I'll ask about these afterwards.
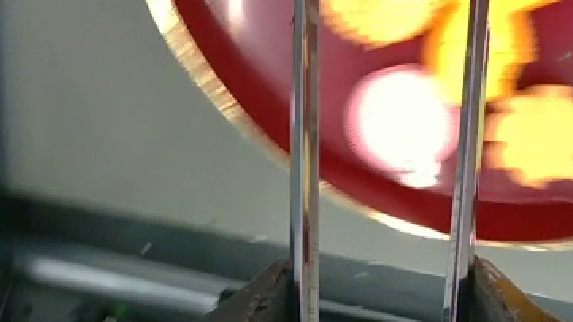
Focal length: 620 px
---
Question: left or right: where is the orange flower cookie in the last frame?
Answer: right

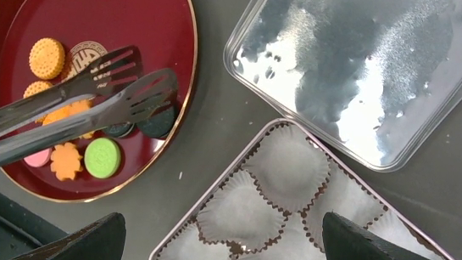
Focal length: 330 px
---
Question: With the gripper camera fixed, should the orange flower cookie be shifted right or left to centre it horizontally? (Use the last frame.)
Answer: right

